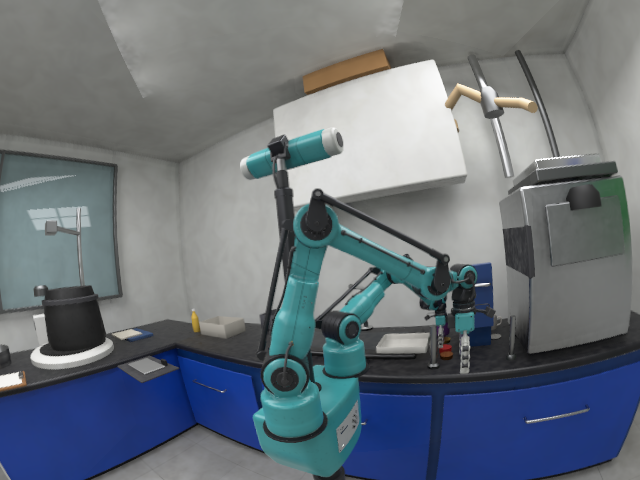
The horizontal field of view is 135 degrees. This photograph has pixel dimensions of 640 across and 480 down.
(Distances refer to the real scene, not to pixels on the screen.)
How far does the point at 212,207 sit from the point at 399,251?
250.1cm

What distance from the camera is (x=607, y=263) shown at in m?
0.754

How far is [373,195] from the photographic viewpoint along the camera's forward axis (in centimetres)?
221.3

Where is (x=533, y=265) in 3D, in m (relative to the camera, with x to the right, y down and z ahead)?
(0.954, 0.114, 0.950)

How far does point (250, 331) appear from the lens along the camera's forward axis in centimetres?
224.0

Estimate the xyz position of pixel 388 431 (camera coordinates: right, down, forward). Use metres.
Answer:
(0.368, 1.029, 1.177)

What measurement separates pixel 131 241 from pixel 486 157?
4.210 meters

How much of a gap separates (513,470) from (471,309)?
1.298 meters

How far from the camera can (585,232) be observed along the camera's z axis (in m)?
0.786

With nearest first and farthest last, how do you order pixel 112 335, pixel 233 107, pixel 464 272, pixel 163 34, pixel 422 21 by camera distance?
1. pixel 464 272
2. pixel 163 34
3. pixel 422 21
4. pixel 112 335
5. pixel 233 107

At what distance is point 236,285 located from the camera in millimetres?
3305

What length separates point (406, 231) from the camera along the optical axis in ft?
7.785

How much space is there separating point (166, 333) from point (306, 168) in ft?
6.731

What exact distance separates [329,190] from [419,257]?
0.996 metres

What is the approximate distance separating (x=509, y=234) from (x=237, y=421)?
2245mm

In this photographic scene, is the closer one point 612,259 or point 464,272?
point 464,272

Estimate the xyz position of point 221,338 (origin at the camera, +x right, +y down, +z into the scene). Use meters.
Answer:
(-0.820, 0.820, 2.062)

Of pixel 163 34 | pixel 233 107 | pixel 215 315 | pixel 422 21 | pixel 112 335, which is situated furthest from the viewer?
pixel 215 315

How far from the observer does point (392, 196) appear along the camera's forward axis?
2.423 metres

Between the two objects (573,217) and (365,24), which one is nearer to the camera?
(573,217)

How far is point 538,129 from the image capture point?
175.7cm

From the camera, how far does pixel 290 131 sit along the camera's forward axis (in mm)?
2378

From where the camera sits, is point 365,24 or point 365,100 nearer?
point 365,24
